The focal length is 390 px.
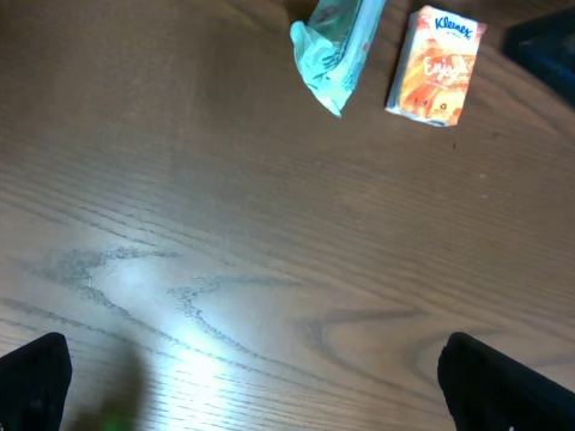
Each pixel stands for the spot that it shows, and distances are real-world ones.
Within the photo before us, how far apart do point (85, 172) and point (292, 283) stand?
0.606 ft

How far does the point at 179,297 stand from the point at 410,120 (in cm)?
23.6

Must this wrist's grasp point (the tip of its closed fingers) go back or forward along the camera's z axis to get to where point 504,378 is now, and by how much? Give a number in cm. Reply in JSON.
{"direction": "back", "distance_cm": 2.0}

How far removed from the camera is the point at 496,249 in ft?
1.185

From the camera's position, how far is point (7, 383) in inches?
2.68

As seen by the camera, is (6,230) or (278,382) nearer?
(6,230)

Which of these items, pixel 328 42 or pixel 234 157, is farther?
pixel 234 157

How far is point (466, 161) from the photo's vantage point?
0.340 meters

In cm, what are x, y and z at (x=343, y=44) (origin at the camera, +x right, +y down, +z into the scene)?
(3.7, -11.6, 26.8)

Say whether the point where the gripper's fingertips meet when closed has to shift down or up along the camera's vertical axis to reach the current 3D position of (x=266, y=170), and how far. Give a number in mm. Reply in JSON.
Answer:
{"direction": "up", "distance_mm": 69}

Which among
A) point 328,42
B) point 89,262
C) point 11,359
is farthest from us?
point 89,262

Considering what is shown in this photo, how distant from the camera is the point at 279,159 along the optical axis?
0.307 metres

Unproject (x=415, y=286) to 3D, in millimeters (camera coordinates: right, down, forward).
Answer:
(111, 62, 351)

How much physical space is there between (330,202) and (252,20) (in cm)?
15.1

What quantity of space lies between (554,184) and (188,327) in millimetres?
341

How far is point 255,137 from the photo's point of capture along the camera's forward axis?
300 millimetres

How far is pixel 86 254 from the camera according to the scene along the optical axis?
28.8 cm

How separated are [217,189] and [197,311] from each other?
0.335 feet

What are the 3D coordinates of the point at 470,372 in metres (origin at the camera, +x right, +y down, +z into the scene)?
(0.039, 0.034, 0.086)

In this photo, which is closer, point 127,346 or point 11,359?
point 11,359

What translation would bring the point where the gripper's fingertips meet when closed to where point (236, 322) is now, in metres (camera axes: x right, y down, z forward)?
(-0.034, 0.056, 0.228)

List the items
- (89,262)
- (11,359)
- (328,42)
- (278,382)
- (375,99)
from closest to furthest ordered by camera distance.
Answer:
1. (11,359)
2. (328,42)
3. (89,262)
4. (375,99)
5. (278,382)

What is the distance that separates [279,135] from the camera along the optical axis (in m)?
0.304

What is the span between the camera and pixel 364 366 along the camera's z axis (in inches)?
13.99

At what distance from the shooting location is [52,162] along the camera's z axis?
0.272 metres

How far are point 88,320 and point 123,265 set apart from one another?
5.4 centimetres

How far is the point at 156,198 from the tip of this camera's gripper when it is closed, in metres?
0.223
